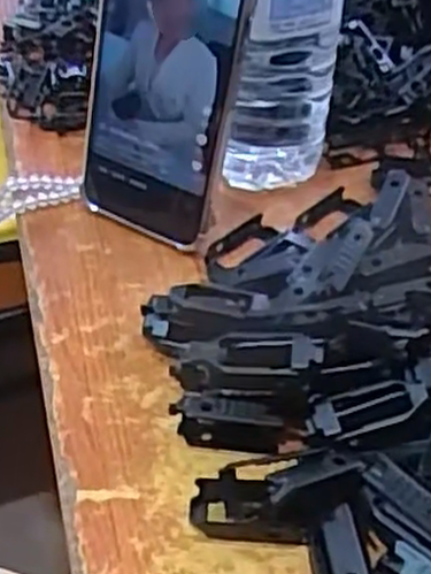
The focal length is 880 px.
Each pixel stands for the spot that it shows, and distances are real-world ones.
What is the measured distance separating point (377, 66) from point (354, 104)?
0.032 m

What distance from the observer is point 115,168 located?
48.1 centimetres

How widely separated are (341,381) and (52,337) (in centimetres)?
14.6

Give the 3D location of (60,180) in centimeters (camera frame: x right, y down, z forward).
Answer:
(-9.1, -6.2, 50.8)

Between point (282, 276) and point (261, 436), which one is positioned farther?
point (282, 276)

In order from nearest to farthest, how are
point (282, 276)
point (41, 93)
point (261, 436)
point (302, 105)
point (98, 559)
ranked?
point (98, 559), point (261, 436), point (282, 276), point (302, 105), point (41, 93)

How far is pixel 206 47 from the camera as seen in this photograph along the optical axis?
42.1cm

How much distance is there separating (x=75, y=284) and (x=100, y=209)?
54 mm

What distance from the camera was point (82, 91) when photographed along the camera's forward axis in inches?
22.12

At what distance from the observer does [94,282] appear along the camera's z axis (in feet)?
1.517

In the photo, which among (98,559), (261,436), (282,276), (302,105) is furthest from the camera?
(302,105)

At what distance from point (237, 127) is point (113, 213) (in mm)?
84

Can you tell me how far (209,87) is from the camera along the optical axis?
43.5 centimetres

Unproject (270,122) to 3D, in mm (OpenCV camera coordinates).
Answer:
(30, -92, 499)

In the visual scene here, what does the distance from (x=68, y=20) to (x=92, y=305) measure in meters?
0.247

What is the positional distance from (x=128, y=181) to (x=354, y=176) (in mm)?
139

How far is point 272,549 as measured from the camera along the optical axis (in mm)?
357

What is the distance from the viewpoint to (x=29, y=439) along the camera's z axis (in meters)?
1.018

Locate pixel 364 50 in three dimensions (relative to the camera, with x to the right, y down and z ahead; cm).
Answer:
(9.2, -14.7, 56.0)

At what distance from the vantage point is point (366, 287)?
43.8 cm

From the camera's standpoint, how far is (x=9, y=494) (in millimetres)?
1036

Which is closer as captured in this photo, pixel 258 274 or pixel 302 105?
pixel 258 274

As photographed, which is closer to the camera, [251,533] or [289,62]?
[251,533]
